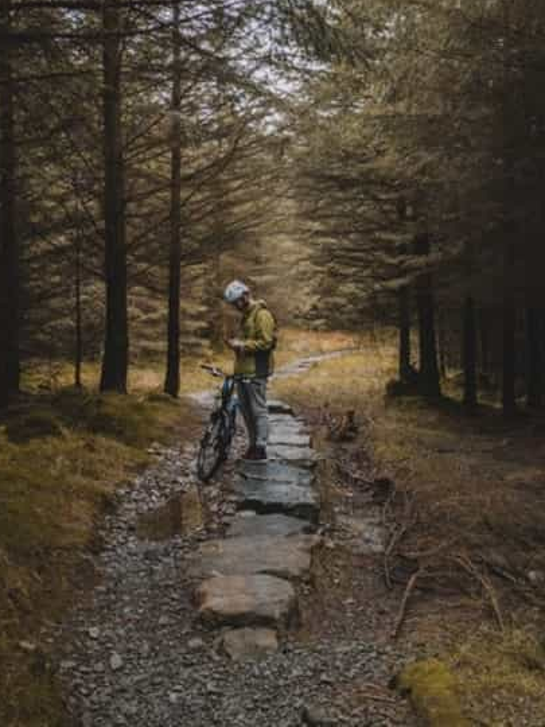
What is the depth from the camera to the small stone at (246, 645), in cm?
428.5
